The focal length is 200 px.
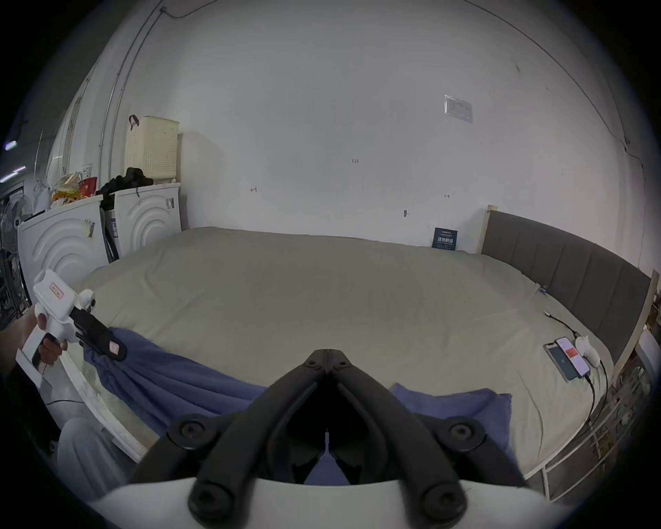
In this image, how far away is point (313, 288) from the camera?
525mm

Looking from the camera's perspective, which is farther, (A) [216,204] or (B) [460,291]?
(A) [216,204]

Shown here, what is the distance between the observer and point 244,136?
3.386 feet

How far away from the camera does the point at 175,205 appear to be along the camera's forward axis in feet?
3.47

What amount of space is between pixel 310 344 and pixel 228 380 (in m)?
0.16

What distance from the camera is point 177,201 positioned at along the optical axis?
108.3cm

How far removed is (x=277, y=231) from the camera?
1250mm

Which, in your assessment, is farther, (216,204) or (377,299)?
(216,204)

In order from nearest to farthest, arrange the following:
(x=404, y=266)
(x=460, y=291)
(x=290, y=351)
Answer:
(x=290, y=351) < (x=460, y=291) < (x=404, y=266)

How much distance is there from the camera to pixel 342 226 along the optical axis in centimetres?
119.3

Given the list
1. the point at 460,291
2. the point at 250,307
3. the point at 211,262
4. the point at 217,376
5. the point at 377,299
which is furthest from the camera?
the point at 211,262

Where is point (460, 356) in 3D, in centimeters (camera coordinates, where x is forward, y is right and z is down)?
(30.5, 25.7, 18.2)

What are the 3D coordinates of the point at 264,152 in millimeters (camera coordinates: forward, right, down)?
(1065, -421, -716)

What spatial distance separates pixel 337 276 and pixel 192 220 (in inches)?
53.39

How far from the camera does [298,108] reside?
947 mm

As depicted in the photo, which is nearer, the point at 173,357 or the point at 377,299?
the point at 173,357

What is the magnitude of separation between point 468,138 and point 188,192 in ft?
6.70

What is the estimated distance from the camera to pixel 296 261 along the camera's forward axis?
2.320ft

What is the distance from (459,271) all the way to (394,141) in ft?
2.70

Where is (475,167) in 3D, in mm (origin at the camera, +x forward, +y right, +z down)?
(948, 951, -639)

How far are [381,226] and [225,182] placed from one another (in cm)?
109.5

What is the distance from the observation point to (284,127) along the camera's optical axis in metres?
1.00

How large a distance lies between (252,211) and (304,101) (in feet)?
2.61
